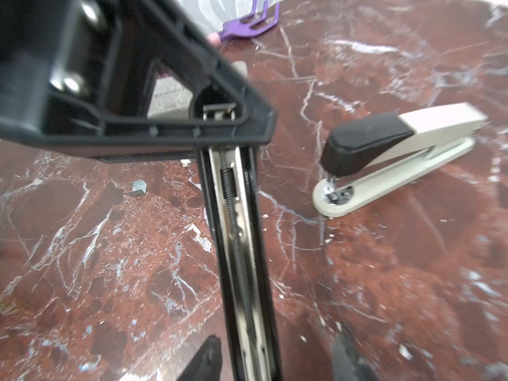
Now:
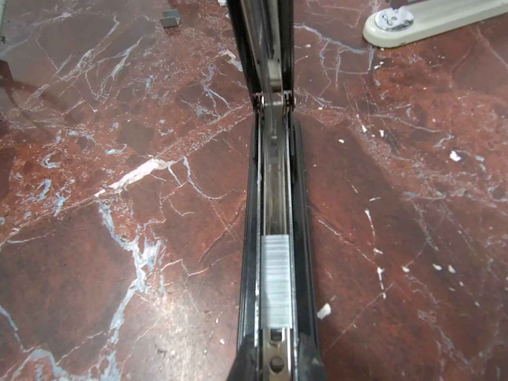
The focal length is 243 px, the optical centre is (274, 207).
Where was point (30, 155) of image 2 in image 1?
[3, 377]
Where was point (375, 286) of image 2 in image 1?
out of view
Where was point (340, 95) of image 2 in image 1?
[298, 279]
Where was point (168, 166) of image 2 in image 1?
out of view
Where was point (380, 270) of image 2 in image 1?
out of view
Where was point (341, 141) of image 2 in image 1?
[303, 339]
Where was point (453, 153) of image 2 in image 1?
[403, 349]
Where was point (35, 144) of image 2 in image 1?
[8, 361]
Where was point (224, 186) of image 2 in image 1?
out of view
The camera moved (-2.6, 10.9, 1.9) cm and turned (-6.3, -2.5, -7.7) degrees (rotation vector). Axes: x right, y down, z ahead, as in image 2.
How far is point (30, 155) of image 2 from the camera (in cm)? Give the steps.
Match in image 1: (3, 377)
Lens distortion: small, but non-square pixels can throw off triangulation
Estimated depth ≈ 18.4 cm
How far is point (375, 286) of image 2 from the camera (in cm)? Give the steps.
Match in image 1: out of view, so can't triangulate
Estimated depth ≈ 11.6 cm
